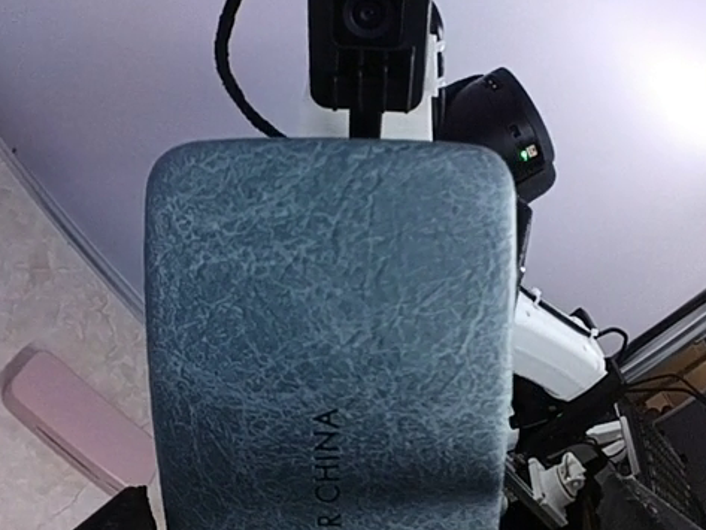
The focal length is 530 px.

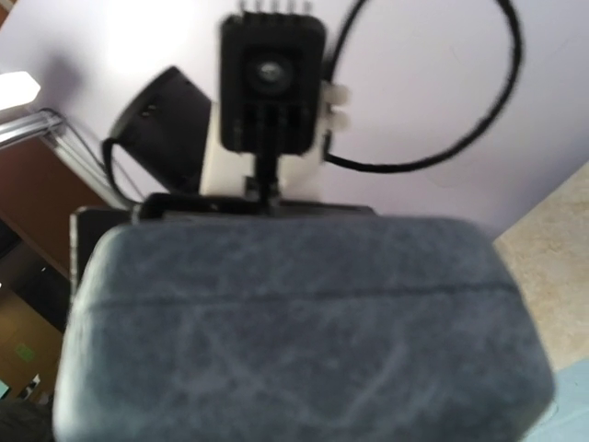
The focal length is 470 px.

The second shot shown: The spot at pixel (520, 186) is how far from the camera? 31.8 inches.
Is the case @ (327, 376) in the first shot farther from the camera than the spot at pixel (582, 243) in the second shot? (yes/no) No.
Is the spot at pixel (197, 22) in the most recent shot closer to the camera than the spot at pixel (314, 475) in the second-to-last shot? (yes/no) No.
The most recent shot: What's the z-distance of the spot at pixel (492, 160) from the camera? 31.4 inches.
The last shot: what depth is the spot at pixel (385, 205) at 33.5 inches.
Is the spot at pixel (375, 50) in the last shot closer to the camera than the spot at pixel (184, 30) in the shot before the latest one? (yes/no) No.
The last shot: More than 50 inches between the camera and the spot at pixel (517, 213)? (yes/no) No.
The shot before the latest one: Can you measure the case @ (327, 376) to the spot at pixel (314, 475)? 0.7 inches.
